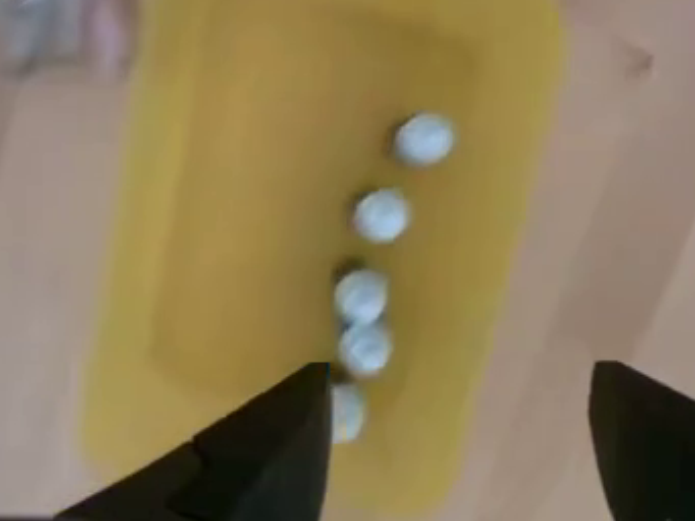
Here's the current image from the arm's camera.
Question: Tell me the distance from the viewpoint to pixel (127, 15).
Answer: 22.5 cm

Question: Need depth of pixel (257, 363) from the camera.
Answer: 27.7 cm

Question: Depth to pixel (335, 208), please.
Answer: 27.1 cm

